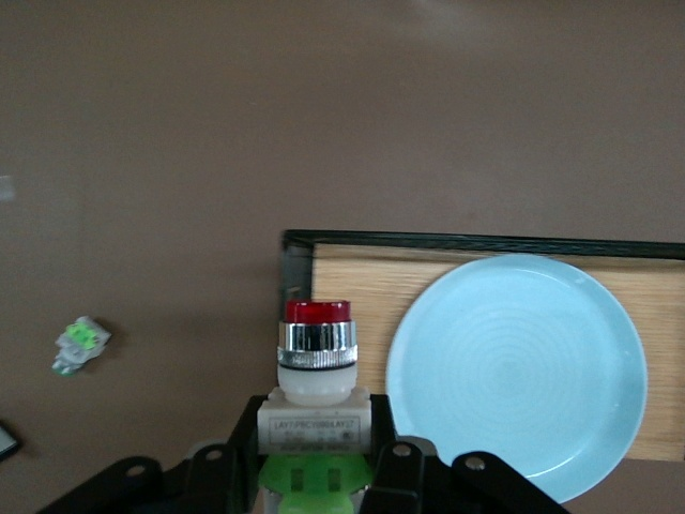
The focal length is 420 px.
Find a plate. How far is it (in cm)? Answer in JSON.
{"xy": [517, 364], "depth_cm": 31.6}
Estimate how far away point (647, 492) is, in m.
0.466
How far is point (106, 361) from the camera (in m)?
0.485
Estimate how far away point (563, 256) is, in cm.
31.8
